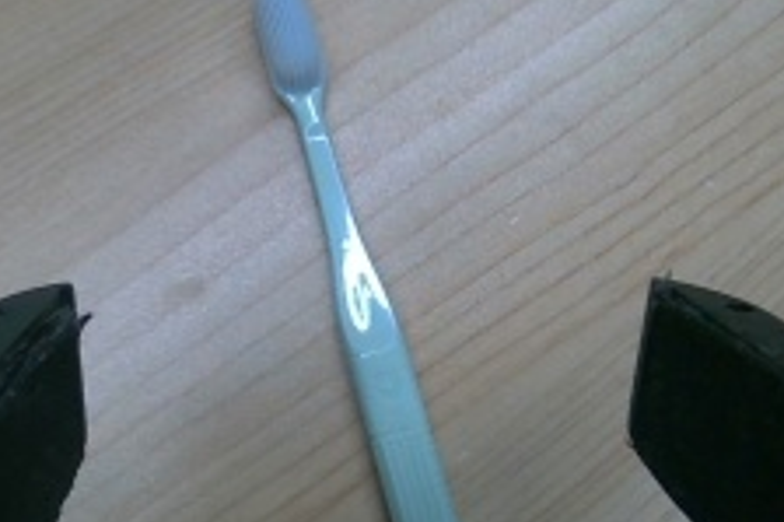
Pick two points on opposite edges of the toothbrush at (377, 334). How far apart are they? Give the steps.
Physical span ≈ 1.2 cm
Endpoints: (345, 344), (399, 329)
Apparent span = √((399 - 345)² + (344 - 329)²) = 56 px
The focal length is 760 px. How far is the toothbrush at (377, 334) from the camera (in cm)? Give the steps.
Depth = focal length × physical span / apparent span = 760 × 1.2 / 56 = 16.3 cm
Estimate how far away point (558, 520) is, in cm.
15.7
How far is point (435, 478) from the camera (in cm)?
15.4
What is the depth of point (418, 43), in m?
0.17
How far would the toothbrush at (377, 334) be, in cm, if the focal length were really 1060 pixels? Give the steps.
Depth = focal length × physical span / apparent span = 1060 × 1.2 / 56 = 22.7 cm
